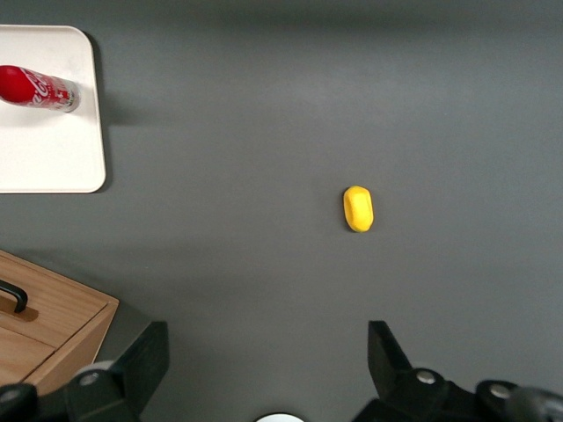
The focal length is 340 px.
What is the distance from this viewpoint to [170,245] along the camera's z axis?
61.8 centimetres

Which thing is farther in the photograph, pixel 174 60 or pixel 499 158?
pixel 499 158

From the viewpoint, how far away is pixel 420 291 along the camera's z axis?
65.7cm

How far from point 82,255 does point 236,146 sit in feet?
1.14

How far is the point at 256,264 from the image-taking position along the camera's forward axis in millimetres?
631

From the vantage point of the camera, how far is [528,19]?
22.14 inches

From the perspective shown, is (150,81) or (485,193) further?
(485,193)

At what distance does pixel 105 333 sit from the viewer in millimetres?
623

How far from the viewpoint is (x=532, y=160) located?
0.61 meters

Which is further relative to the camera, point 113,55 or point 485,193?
point 485,193

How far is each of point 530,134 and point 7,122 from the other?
906 mm

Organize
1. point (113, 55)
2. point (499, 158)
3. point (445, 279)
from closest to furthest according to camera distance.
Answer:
point (113, 55), point (499, 158), point (445, 279)

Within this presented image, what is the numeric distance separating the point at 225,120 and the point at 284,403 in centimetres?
57.5

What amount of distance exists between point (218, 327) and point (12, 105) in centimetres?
52.5

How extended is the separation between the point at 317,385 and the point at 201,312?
0.28 m

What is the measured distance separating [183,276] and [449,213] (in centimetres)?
50.9

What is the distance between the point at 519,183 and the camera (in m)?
0.62

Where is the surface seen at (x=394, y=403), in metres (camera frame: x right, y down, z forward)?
(0.026, 0.046, 0.079)

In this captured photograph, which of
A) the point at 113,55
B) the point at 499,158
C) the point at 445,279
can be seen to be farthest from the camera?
the point at 445,279

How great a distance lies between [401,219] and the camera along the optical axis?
62.4 centimetres

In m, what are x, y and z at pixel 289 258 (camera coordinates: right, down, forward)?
(0.008, 0.089, 0.632)

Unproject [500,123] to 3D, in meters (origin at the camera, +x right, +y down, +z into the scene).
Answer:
(0.380, -0.156, 0.596)

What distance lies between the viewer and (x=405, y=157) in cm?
60.1
